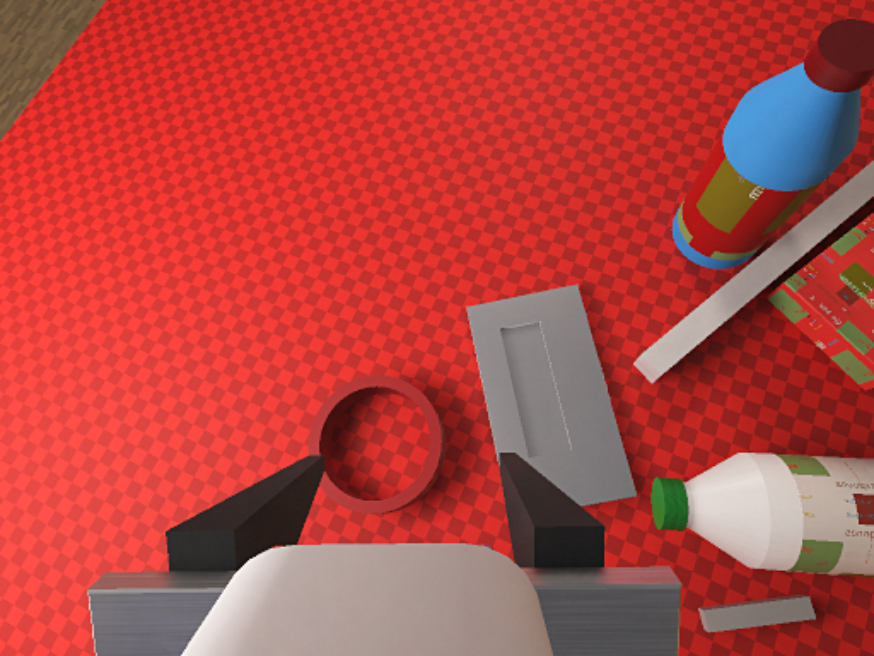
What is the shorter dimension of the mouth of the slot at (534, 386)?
Approx. 2.9 centimeters.
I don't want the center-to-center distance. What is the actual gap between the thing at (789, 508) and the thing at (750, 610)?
Approx. 2.0 centimeters.
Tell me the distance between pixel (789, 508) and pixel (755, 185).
Approx. 17.7 centimeters.
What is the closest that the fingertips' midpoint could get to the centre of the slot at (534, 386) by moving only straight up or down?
Approx. 8.5 centimeters.
